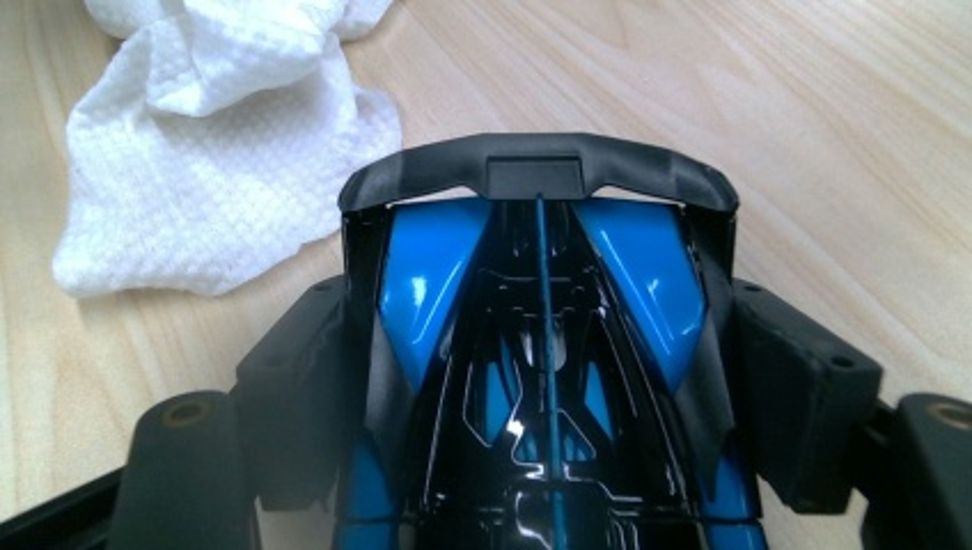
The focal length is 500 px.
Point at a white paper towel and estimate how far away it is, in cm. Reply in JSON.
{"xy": [228, 127], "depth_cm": 14.0}
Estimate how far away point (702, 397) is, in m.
0.07
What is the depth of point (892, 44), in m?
0.15
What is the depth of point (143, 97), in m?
0.13
